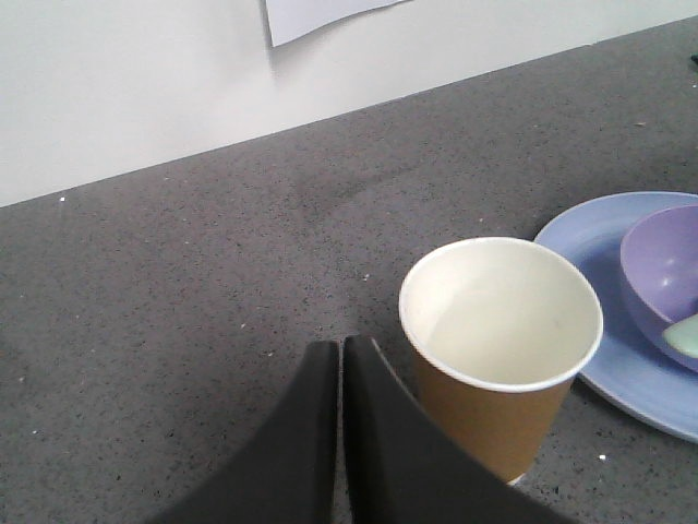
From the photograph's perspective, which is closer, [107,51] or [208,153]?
[107,51]

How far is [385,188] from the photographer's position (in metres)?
0.52

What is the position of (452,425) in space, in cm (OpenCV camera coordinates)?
(5.8, 9.4, 26.9)

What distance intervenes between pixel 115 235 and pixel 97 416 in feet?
0.63

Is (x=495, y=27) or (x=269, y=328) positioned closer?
(x=269, y=328)

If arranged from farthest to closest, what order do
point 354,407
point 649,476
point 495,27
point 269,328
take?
point 495,27 > point 269,328 > point 649,476 > point 354,407

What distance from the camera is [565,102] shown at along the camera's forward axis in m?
0.59

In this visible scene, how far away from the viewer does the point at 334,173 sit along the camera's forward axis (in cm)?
54.5

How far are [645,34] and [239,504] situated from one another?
0.80 meters

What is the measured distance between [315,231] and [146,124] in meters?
0.24

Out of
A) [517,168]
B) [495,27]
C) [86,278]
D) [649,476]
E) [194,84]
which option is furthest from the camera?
[495,27]

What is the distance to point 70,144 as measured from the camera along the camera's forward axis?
1.850ft

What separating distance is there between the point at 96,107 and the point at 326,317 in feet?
1.09

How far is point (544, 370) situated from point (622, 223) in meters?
0.21

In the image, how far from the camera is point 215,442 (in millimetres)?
342

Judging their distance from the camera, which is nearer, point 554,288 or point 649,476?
point 554,288

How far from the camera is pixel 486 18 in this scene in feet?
2.09

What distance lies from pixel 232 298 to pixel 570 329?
26.0 centimetres

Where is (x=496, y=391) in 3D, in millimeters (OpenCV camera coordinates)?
(67, 65, 225)

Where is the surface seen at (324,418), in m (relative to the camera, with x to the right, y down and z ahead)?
(-0.002, 0.029, 0.085)

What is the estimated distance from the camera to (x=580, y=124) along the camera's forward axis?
1.833ft

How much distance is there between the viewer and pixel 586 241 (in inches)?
16.21

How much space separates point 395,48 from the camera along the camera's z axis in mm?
622
